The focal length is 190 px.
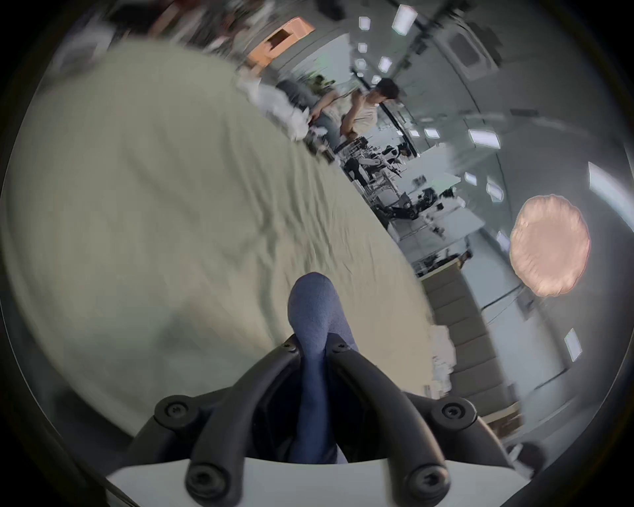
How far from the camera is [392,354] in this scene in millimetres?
397

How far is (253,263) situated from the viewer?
8.72 inches

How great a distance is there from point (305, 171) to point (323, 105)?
1.036 metres

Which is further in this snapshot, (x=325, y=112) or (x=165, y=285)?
(x=325, y=112)

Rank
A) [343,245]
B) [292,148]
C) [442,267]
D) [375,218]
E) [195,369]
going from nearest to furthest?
[195,369] → [343,245] → [292,148] → [375,218] → [442,267]

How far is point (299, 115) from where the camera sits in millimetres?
595

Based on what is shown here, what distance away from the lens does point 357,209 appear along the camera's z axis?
797 mm

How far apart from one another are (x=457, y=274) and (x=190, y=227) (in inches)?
61.66

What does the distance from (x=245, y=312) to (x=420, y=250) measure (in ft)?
11.348

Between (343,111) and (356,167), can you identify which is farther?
(356,167)

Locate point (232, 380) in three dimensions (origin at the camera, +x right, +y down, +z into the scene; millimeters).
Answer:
(-78, 116, 135)

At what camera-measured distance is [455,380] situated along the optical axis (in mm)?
701

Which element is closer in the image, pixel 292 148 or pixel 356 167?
pixel 292 148

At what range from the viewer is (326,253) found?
0.379m

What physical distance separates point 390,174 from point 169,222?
175.47 inches

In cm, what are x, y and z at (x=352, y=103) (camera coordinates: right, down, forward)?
(26.3, -112.7, 109.1)

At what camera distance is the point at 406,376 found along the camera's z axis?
0.403m

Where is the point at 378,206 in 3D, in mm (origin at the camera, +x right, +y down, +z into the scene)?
(1014, -778, 2920)

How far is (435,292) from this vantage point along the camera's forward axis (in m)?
1.217

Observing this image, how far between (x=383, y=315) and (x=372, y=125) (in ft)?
5.207

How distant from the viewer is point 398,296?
0.662 meters

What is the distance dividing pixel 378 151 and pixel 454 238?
2.591 meters

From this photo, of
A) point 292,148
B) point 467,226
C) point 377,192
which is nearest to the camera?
point 292,148
